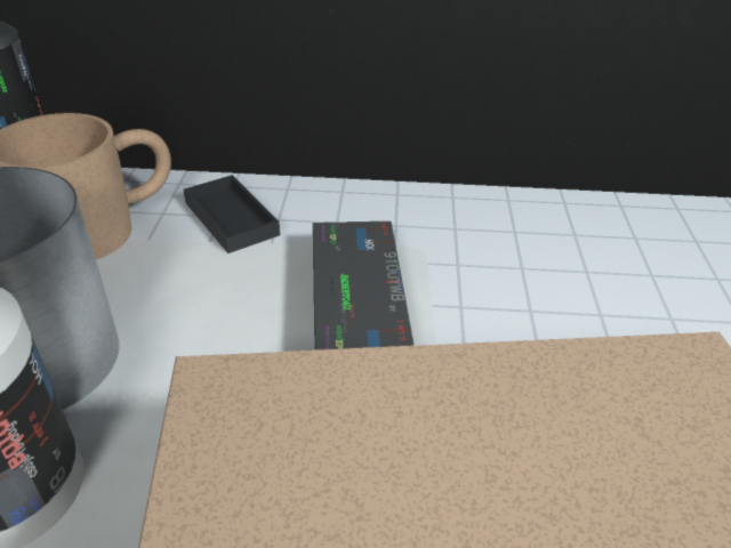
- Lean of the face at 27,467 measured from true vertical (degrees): 0
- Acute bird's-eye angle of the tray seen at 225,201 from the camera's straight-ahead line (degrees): 35
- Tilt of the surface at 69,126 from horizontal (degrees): 90
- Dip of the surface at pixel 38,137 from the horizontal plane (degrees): 90
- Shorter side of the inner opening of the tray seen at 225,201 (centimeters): 3
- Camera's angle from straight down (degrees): 51
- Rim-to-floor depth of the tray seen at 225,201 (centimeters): 1
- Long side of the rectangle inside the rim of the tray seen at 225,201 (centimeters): 7
